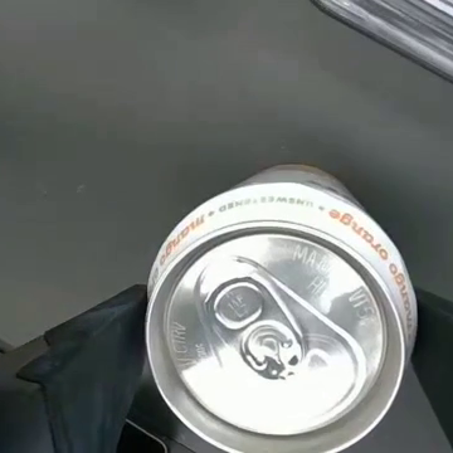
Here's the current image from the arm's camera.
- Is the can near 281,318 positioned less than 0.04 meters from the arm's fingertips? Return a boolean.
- true
